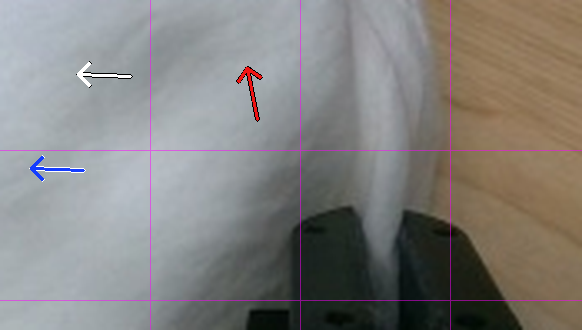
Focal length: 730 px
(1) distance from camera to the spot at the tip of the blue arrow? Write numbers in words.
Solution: one hundred millimetres
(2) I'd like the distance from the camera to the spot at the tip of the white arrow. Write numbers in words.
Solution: one hundred five millimetres
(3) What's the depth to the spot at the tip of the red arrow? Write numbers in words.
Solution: one hundred nine millimetres
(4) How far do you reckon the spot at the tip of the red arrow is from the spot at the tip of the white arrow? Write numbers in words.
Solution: twenty-four millimetres
